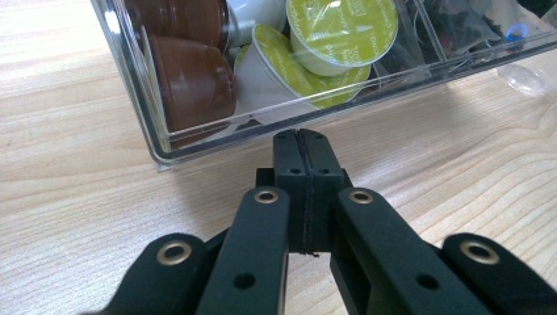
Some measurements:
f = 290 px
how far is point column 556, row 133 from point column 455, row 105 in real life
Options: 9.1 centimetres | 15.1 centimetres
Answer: 9.1 centimetres
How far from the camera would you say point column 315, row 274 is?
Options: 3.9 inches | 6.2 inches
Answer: 6.2 inches
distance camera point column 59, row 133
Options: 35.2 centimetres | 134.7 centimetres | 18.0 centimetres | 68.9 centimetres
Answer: 18.0 centimetres
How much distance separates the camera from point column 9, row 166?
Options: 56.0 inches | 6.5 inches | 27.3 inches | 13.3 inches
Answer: 6.5 inches
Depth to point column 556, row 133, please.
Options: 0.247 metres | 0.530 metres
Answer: 0.247 metres
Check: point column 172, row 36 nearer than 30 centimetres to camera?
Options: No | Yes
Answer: Yes
